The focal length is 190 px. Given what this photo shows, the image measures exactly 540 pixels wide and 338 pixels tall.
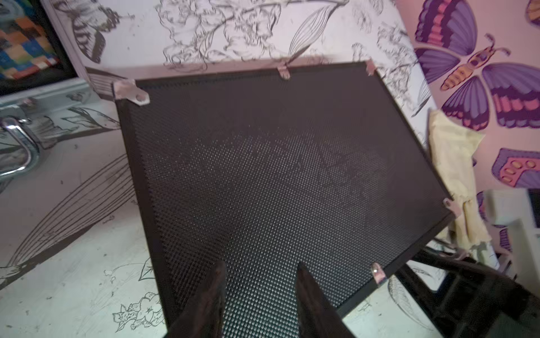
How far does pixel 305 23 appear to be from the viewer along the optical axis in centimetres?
31.2

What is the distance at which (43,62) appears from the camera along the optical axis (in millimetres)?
144

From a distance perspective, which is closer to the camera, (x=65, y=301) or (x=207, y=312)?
(x=207, y=312)

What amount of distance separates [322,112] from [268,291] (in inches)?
6.12

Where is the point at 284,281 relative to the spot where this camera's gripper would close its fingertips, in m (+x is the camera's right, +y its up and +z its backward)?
(0.016, -0.025, -0.037)

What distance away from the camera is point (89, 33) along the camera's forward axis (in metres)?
0.189

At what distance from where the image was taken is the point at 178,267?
0.409 ft

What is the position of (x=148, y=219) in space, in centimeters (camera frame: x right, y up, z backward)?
(-7.6, -3.4, -12.8)

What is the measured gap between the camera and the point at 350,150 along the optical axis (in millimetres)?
195

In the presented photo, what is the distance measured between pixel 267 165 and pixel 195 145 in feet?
0.183

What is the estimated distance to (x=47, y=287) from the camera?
0.148 m

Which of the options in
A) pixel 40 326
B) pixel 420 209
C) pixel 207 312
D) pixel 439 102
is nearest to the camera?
pixel 207 312

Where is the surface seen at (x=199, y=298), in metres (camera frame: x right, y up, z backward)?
(-0.021, -0.043, -0.066)

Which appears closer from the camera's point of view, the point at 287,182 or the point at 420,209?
the point at 287,182

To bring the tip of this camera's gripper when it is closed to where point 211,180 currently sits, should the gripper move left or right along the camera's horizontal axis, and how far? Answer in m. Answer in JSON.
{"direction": "left", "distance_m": 0.035}

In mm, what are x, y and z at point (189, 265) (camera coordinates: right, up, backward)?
(-47, -61, -124)

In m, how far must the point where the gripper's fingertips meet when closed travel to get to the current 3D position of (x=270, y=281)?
0.043

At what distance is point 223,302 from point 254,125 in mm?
116

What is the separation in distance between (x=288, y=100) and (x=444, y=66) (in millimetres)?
458

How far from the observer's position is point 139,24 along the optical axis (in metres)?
0.210

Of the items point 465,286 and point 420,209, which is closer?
point 465,286

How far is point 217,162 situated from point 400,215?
19.5cm

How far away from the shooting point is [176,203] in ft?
0.423

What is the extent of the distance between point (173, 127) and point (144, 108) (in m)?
0.023

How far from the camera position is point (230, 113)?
0.499 feet

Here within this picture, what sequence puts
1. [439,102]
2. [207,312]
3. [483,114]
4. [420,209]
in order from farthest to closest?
[439,102], [483,114], [420,209], [207,312]

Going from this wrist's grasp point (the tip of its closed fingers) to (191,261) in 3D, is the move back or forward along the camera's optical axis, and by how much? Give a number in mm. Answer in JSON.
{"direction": "forward", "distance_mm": 29}
